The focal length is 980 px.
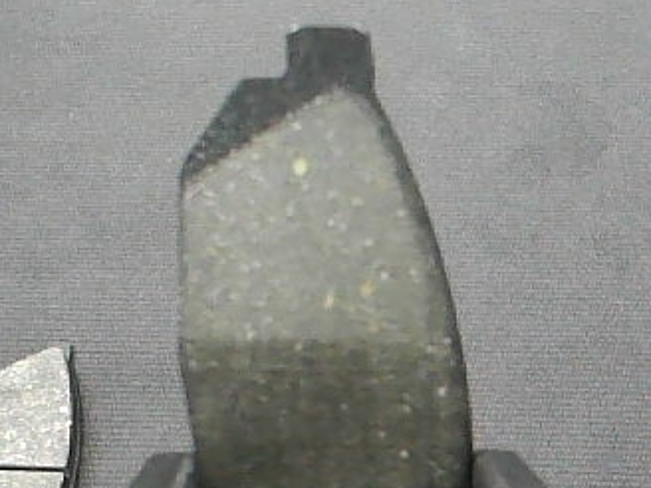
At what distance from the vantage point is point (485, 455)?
11.4cm

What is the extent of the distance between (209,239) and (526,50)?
39.1 cm

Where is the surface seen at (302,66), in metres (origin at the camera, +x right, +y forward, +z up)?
(-0.003, 0.122, 0.022)

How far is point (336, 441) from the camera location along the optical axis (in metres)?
0.117

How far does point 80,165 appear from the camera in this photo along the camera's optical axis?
0.441m

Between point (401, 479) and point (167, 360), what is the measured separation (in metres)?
0.272

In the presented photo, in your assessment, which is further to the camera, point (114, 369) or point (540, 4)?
point (540, 4)

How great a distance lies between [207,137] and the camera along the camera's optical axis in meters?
0.121

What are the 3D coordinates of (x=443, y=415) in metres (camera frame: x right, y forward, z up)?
(0.014, 0.117, -0.021)

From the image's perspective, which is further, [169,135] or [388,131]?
[169,135]

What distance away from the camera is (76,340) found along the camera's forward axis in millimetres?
385

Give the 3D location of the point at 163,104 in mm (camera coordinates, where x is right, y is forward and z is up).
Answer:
(-76, 463, 66)

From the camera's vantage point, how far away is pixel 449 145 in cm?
44.2

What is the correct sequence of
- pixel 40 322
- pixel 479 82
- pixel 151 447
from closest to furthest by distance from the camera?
pixel 151 447 → pixel 40 322 → pixel 479 82

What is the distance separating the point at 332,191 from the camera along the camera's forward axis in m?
0.116

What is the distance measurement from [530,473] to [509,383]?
0.268 m

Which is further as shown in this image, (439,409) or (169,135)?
(169,135)

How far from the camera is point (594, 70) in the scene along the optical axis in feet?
1.539

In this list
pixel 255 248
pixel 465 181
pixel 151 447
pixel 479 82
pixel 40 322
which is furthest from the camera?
pixel 479 82

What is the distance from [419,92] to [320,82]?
0.351 metres

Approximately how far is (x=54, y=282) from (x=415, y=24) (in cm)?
21.9

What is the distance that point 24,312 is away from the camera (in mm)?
394
